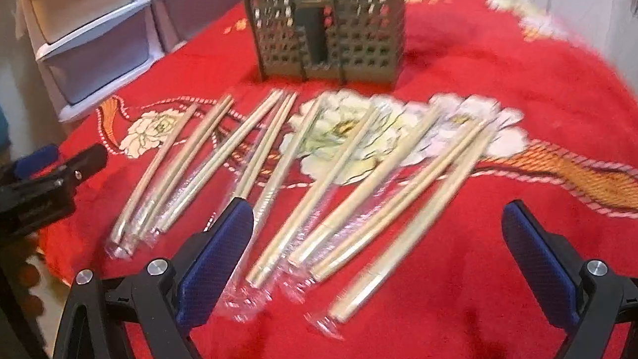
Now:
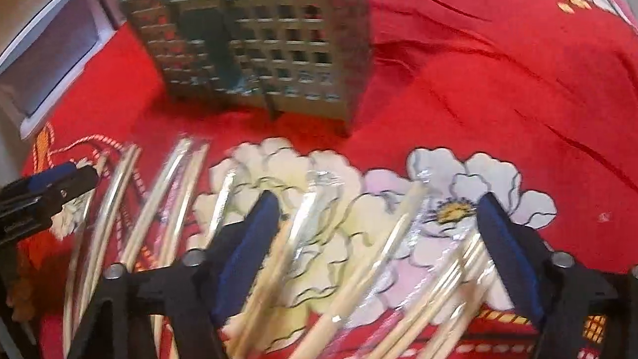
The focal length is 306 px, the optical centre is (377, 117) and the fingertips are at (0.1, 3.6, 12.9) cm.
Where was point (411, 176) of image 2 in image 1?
[433, 104]
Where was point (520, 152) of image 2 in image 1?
[498, 96]
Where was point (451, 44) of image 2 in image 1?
[451, 52]
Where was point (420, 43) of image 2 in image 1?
[431, 52]
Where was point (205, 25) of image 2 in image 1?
[310, 19]
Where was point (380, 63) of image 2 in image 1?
[407, 62]
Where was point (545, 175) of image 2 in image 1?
[514, 106]
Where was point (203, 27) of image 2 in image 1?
[309, 20]
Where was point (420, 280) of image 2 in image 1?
[444, 144]
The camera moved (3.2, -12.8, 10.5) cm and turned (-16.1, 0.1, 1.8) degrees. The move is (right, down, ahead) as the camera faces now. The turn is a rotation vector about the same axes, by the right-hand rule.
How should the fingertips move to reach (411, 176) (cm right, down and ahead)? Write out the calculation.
Same point in image 1: (433, 104)
Lens distortion: small
With the camera's turn undone = (433, 104) rotated by (16.1, -0.1, -1.8) degrees = (434, 13)
Parallax in y = 13 - 176 = -163 px
Pixels from centre = 13 - 117 = -104 px
Depth = (focal length * move down - pixels from centre * move ahead) / parallax = (306 * (-12.8) - (-104) * 10.5) / (-163) = (-3916.8 - (-1092)) / (-163) = -2824.8 / (-163) = 17.3 cm
Right of the camera = (x - centre x) * depth / focal length = (411 - 377) * 17.3 / 306 = 1.9 cm
Down from the camera = (y - centre y) * depth / focal length = (176 - 117) * 17.3 / 306 = 3.3 cm
Offset = (right, down, depth) - fingertips = (1.9, 3.3, 17.3) - (0.1, 3.6, 12.9) = (1.8, -0.3, 4.4) cm
Would the fingertips close on that exact spot? no
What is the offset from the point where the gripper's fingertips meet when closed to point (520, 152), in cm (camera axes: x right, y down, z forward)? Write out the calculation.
Same point in image 1: (498, 96)
Lens distortion: small
With the camera's turn undone = (498, 96) rotated by (16.1, -0.1, -1.8) degrees = (503, 1)
Parallax in y = 1 - 152 = -151 px
Pixels from centre = 1 - 117 = -116 px
Depth = (focal length * move down - pixels from centre * move ahead) / parallax = (306 * (-12.8) - (-116) * 10.5) / (-151) = (-3916.8 - (-1218)) / (-151) = -2698.8 / (-151) = 17.9 cm
Right of the camera ≈ 9.1 cm
Down from the camera ≈ 2.2 cm
Offset = (right, down, depth) - fingertips = (9.1, 2.2, 17.9) - (0.1, 3.6, 12.9) = (9.0, -1.4, 5.0) cm
Would the fingertips close on that exact spot? no
